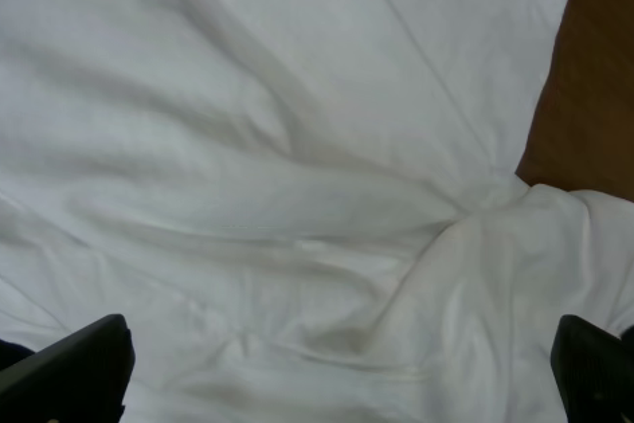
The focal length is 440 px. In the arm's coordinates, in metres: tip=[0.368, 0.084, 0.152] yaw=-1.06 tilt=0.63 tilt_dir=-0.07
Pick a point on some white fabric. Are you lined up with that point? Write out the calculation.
White fabric: at (224, 113)
Spot straight below the gripper: (238, 256)
Error right in the picture: about -0.012 m
Error up in the picture: about 0.078 m
Picture right, in the arm's axes = (cos(yaw), sin(yaw)) = (cos(-1.06), sin(-1.06)) = (0.489, -0.872)
Picture up, in the arm's axes = (-sin(yaw), cos(yaw)) = (0.872, 0.489)
Move = error right * picture right + error up * picture up = -0.012 * (0.489, -0.872) + 0.078 * (0.872, 0.489) = (0.062, 0.049) m
New position = tip + move = (0.368, 0.084) + (0.062, 0.049) = (0.430, 0.133) m
Distance to move = sqrt(0.062^2 + 0.049^2) = 0.079 m
Lined up (within 0.02 m)? 0.079 >= 0.02, so no
